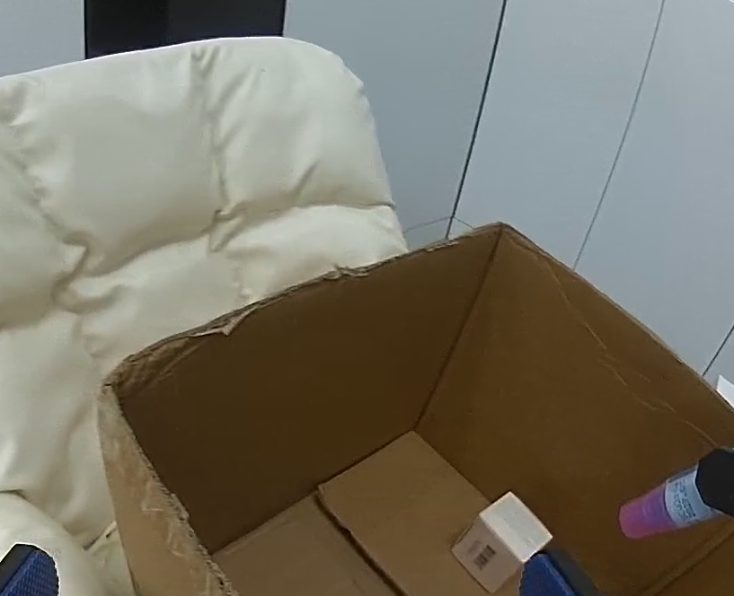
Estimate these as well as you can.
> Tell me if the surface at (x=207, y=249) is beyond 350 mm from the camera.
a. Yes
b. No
a
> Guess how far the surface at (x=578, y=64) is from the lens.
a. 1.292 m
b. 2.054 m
a
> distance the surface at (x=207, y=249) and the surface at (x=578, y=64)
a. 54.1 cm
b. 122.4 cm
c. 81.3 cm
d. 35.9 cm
b
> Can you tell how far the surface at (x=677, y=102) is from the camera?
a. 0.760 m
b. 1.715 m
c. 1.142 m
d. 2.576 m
c
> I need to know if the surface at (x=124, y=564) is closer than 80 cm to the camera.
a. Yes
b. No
a
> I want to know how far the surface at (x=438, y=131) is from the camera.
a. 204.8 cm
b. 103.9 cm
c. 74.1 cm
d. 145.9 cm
d
